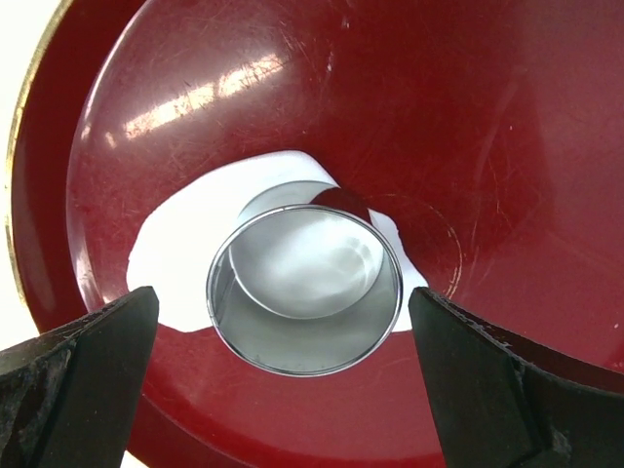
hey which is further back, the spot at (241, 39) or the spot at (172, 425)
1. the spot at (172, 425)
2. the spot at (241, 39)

1.

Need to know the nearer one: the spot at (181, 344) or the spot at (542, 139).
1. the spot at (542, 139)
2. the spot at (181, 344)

1.

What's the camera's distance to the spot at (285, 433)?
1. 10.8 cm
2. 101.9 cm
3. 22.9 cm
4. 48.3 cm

3.

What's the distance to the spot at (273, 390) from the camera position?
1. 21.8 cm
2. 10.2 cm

1.

